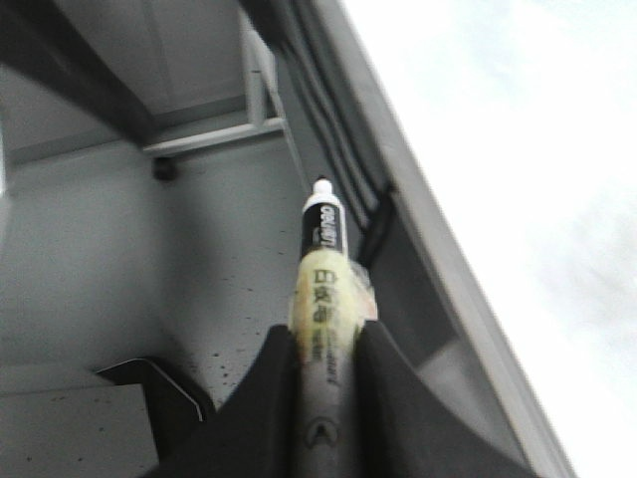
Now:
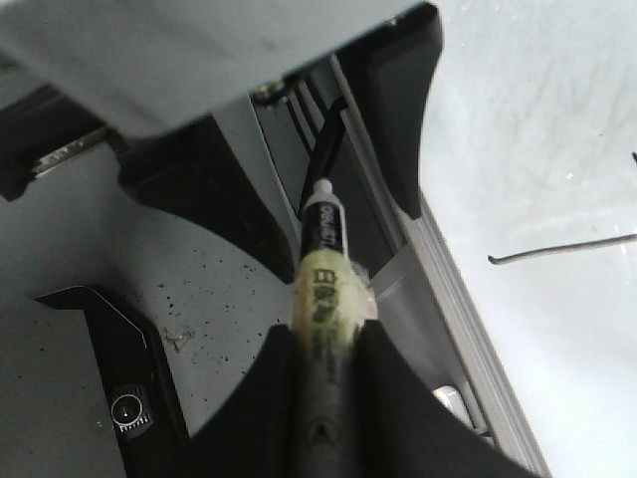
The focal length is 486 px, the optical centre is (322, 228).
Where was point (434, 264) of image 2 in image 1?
[501, 364]
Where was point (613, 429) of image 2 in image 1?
out of view
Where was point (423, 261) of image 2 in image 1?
[489, 360]
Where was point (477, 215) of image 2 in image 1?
[545, 312]
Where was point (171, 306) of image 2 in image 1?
[225, 376]
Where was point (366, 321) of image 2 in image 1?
on the gripper
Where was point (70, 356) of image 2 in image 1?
[128, 433]
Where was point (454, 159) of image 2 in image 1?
[514, 252]
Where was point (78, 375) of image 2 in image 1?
[136, 454]
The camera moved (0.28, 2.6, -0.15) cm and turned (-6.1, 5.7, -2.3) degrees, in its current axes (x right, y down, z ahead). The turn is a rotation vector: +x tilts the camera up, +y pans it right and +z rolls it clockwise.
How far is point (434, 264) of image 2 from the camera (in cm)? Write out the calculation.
Match in image 1: (501, 364)
Lens distortion: small
Corrected for the turn = (501, 364) rotated by (6.1, -5.7, 2.3) degrees = (440, 312)
Parallax in y = 312 - 264 = 48 px
Pixels from centre = 312 - 228 = 84 px
Depth = (focal length * move down - pixels from centre * move ahead) / parallax = (486 * 2.6 - 84 * (-0.15)) / 48 = (1263.6 - (-12.6)) / 48 = 1276.2 / 48 = 26.6 cm
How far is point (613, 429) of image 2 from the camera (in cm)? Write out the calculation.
Match in image 1: out of view, so can't triangulate
Depth by eye: about 22.1 cm
